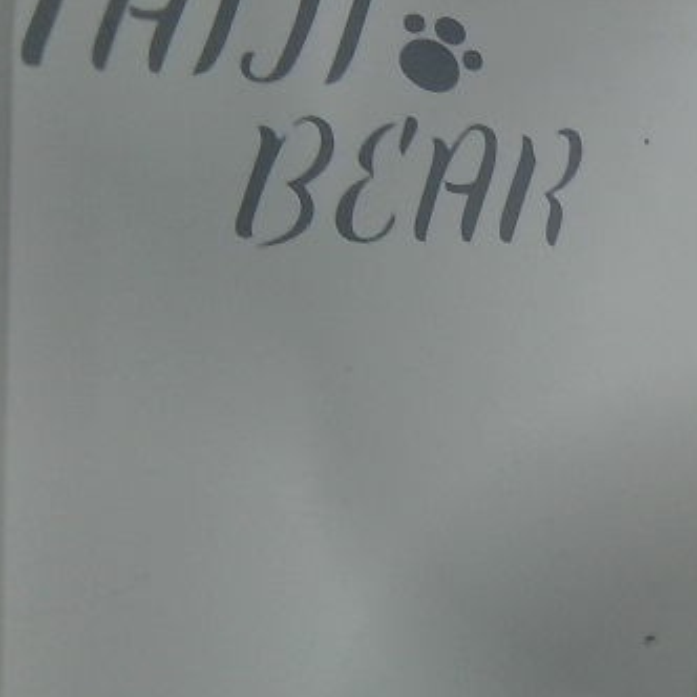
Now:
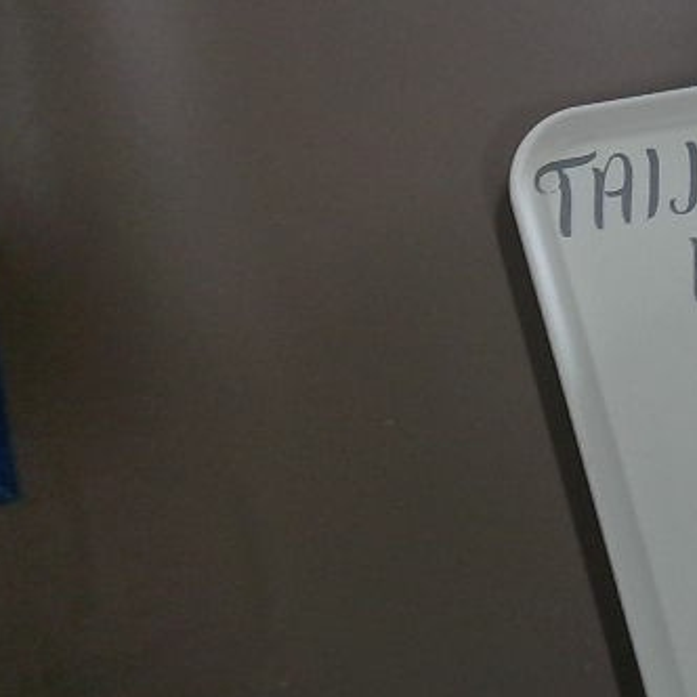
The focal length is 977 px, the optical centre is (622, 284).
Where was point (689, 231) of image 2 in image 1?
[262, 115]
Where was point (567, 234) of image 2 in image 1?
[34, 61]
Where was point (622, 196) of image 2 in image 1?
[159, 22]
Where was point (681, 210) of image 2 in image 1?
[258, 76]
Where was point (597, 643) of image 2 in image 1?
out of view
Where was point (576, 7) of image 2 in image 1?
out of view
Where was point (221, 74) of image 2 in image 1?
out of view
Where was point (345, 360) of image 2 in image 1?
out of view
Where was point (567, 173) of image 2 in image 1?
out of view
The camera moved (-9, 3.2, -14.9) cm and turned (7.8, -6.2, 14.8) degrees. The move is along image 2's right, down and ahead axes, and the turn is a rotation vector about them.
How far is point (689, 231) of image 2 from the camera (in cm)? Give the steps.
Same point in image 1: (262, 115)
Lens distortion: small
With the camera's turn undone = (262, 115) rotated by (-7.8, 6.2, -14.8) degrees = (366, 332)
Shift in x = 366 - 689 = -323 px
Pixels from centre = 366 - 622 = -256 px
Depth = (focal length * move right - pixels from centre * move ahead) / shift = (977 * (-9) - (-256) * (-14.9)) / (-323) = (-8793 - 3814.4) / (-323) = -12607.4 / (-323) = 39.0 cm
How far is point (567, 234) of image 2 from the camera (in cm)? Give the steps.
Same point in image 1: (34, 61)
Lens distortion: small
With the camera's turn undone = (34, 61) rotated by (-7.8, 6.2, -14.8) degrees = (157, 338)
Shift in x = 157 - 567 = -410 px
Pixels from centre = 157 - 622 = -465 px
Depth = (focal length * move right - pixels from centre * move ahead) / shift = (977 * (-9) - (-465) * (-14.9)) / (-410) = (-8793 - 6928.5) / (-410) = -15721.5 / (-410) = 38.3 cm
